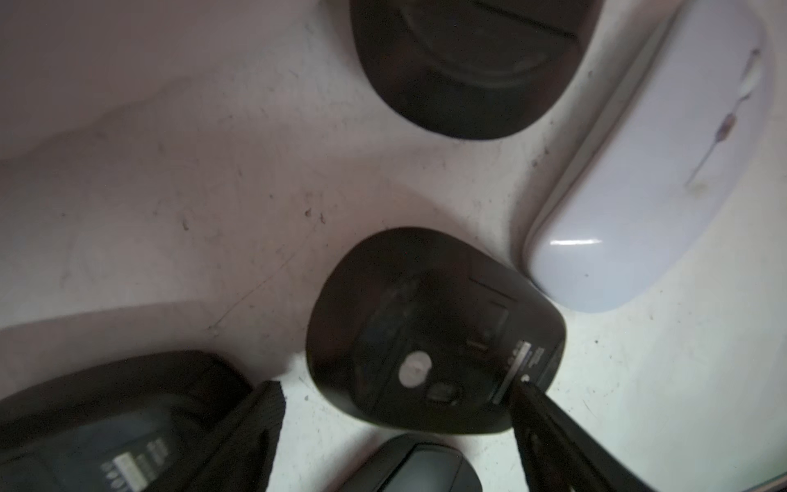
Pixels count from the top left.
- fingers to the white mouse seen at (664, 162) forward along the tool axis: 1.1 inches.
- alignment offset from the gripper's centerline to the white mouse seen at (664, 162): Right: 3.5 inches, then up: 2.7 inches.
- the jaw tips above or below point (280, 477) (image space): Above.
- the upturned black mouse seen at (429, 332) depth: 3.0 inches.
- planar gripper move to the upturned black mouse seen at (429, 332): Right: 0.4 inches, then up: 1.3 inches.
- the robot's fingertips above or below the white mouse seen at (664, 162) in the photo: Below.
